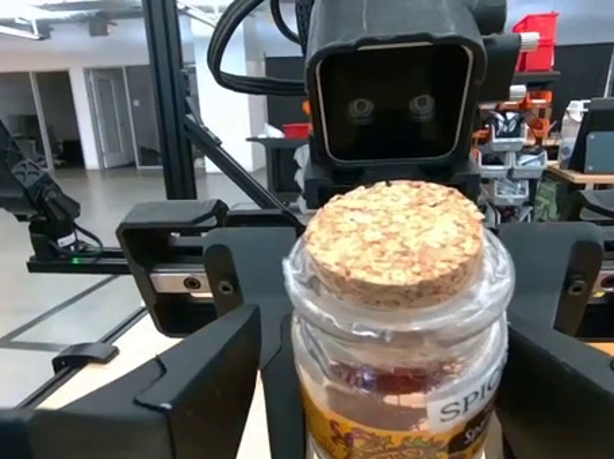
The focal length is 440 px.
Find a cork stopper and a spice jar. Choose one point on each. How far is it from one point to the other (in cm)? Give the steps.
Cork stopper: pixel (394, 234), depth ~ 7.4 cm
Spice jar: pixel (399, 270), depth ~ 6.6 cm
Gap across the image ~ 0.6 cm
Depth gap = 7.4 - 6.6 = 0.8 cm
Straight-line distance = sqrt(gap across the image**2 + depth gap**2) = sqrt(0.6**2 + 0.8**2) = 1.0 cm
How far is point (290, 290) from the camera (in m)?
0.08
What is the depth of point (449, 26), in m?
0.12
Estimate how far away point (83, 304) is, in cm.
261.0
